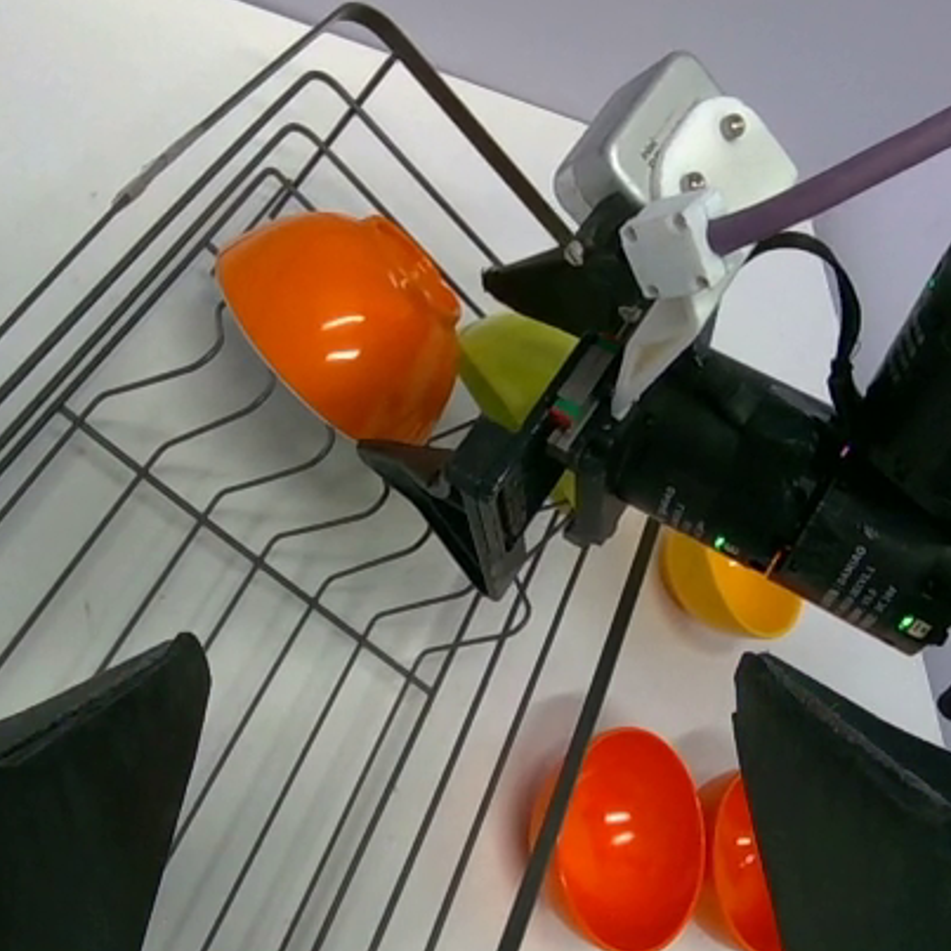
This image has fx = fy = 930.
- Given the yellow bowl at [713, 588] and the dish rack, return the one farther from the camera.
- the yellow bowl
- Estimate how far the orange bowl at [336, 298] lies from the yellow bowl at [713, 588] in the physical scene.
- 0.316 m
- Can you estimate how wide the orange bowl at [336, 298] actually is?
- 0.102 m
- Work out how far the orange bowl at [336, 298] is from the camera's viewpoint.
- 0.350 m
